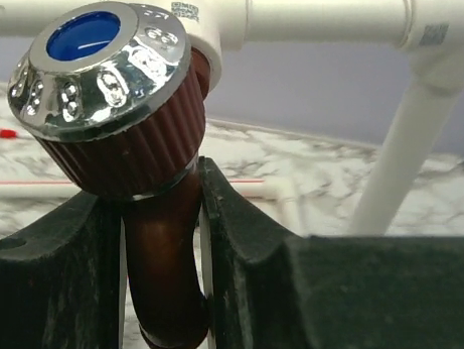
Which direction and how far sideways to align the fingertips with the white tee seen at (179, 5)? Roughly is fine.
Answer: 6 millimetres to the right
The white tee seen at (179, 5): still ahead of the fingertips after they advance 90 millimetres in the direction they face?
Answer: no
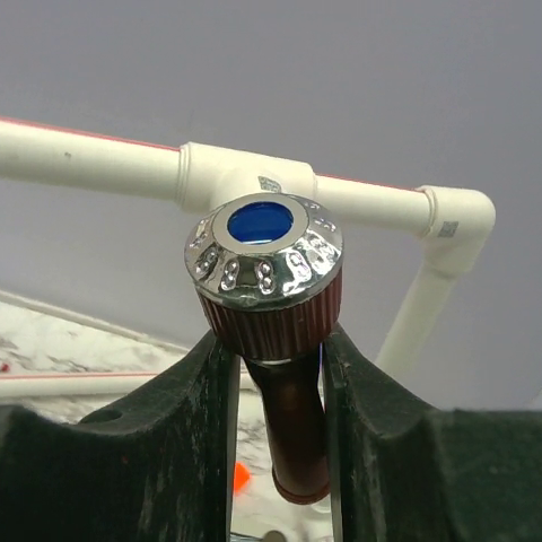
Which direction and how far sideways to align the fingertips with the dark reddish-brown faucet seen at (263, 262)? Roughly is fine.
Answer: 2 millimetres to the left
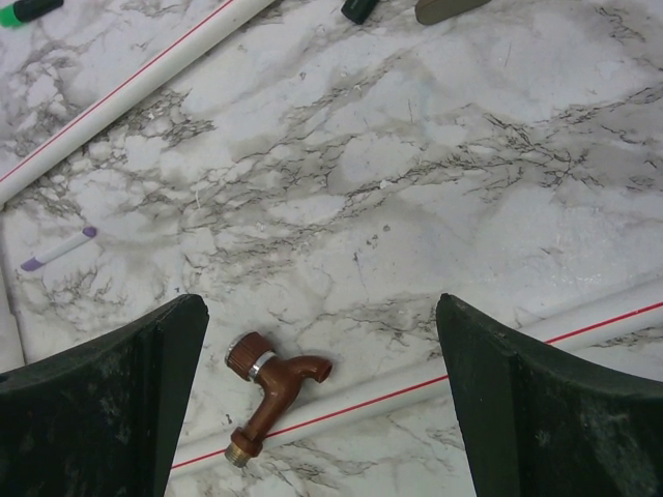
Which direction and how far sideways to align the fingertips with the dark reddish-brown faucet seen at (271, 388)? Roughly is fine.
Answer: 45 millimetres to the left
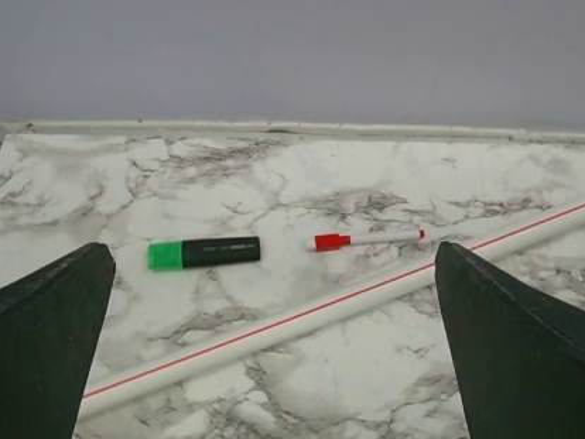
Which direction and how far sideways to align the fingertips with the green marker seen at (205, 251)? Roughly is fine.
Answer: 80 millimetres to the left
